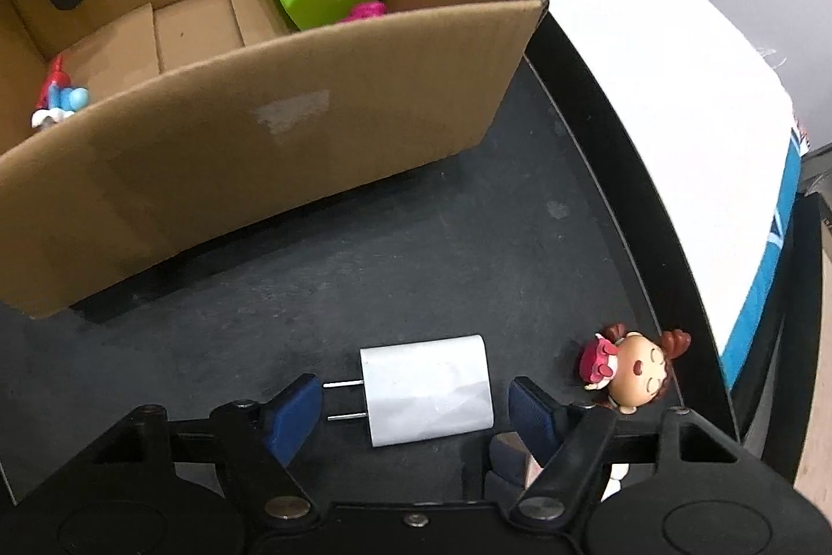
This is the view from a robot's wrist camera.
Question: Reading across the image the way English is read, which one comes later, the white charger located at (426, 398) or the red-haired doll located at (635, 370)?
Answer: the red-haired doll

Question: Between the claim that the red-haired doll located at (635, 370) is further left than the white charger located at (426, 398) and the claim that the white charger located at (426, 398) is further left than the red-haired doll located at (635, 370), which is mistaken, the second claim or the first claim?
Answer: the first claim

